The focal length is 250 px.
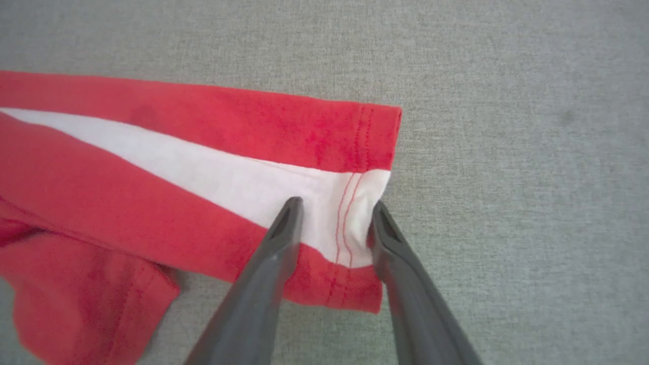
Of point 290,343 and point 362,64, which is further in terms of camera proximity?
point 362,64

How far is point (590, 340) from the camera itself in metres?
0.097

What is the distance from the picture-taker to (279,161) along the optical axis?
0.123 meters

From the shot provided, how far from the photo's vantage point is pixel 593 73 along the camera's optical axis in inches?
4.99

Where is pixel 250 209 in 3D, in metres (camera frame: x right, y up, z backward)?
(-0.035, -0.013, -0.118)

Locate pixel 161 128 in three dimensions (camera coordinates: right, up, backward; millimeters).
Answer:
(-85, 28, -130)

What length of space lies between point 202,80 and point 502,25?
0.549ft

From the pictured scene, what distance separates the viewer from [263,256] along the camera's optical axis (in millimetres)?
77

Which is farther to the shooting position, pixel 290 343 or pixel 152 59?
pixel 152 59

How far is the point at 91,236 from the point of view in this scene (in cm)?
11.6

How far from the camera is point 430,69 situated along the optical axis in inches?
5.08

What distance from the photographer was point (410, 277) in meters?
0.070

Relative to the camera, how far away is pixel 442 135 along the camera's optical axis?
120mm

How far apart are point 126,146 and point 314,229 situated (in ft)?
0.359

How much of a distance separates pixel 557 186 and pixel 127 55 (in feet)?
0.778

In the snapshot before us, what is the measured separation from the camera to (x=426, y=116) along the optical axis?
0.402 feet

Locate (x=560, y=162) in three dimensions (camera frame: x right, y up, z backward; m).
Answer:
(0.112, 0.009, -0.116)

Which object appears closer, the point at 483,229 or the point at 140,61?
the point at 483,229

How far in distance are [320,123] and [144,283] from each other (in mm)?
110

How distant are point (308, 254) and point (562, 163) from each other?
0.126 meters

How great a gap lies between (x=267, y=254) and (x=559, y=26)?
195mm
